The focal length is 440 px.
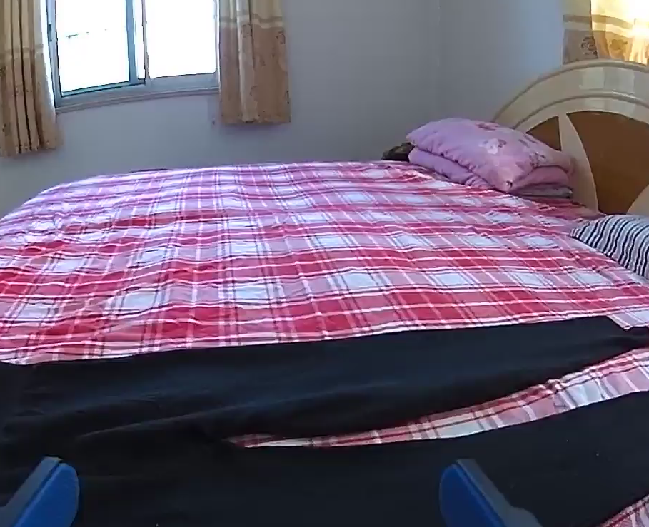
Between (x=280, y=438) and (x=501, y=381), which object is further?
(x=501, y=381)

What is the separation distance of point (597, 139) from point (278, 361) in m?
1.362

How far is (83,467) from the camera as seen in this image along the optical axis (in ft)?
0.870

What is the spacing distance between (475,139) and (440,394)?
1.182m

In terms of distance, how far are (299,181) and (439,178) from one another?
0.473m

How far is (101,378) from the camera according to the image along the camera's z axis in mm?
368

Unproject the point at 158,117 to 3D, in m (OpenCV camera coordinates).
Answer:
(-0.824, -0.788, 2.072)

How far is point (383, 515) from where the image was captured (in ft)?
0.889

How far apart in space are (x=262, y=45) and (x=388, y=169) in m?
1.035

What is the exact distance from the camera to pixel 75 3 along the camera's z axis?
1.797 metres

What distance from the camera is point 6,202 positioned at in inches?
77.14

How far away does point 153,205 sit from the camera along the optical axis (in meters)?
0.992

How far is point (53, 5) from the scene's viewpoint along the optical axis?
1735 millimetres

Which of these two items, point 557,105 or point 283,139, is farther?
point 283,139

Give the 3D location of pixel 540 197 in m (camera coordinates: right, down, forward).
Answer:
(0.688, -0.229, 1.263)

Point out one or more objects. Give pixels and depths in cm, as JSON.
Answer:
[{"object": "red plaid bed", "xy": [234, 249], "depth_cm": 73.2}]

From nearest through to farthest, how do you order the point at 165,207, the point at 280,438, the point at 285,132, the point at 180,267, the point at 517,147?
the point at 280,438, the point at 180,267, the point at 165,207, the point at 517,147, the point at 285,132

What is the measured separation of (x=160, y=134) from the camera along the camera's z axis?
2.107 m
